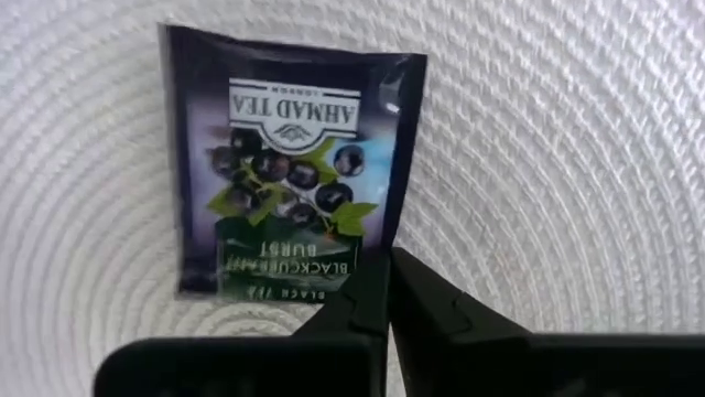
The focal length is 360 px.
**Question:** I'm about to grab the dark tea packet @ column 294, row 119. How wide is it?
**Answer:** 6.3 cm

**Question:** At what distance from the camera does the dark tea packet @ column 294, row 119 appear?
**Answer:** 9.2 cm

